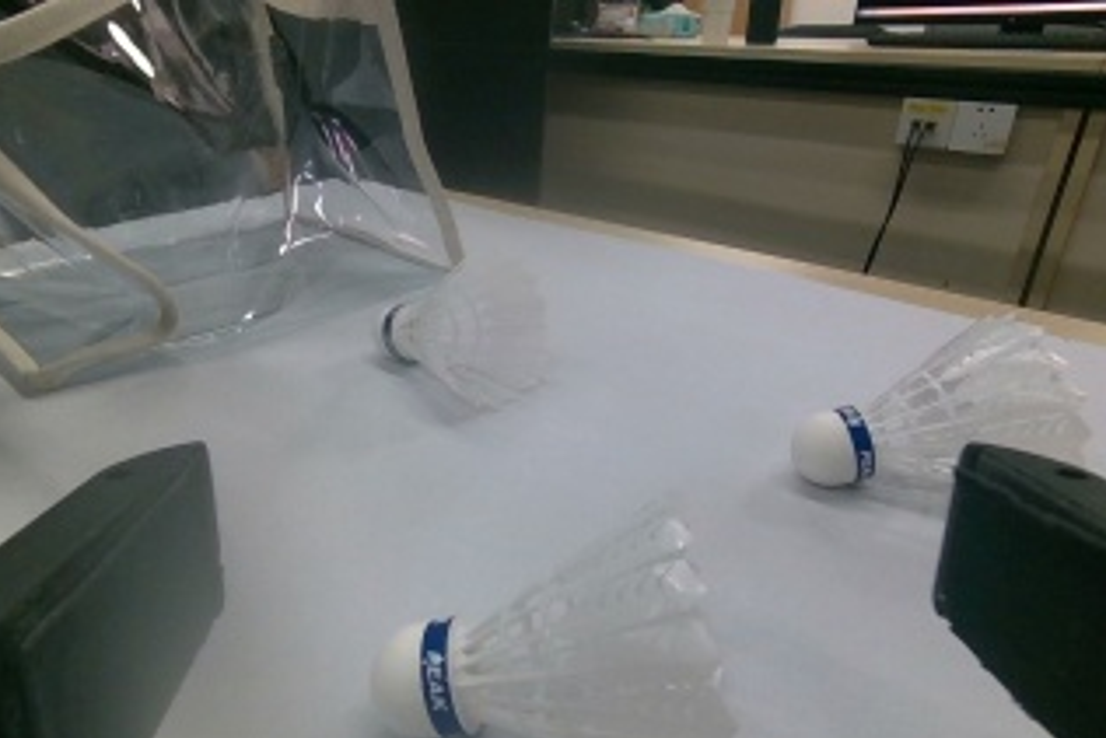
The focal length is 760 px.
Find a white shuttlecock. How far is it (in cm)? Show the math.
Pixel: (988, 393)
Endpoints: (924, 360), (948, 480)
Apparent size = √((948 − 924)² + (480 − 360)²) = 122 px
Physical size ≈ 4.0 cm
Depth = focal length × physical size ÷ apparent size = 760 × 4.0 ÷ 122 = 24.9 cm
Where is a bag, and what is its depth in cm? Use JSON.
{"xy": [36, 92], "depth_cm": 26.9}
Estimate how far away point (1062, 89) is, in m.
1.157
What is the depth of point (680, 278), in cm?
46.1
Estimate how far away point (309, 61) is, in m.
0.376
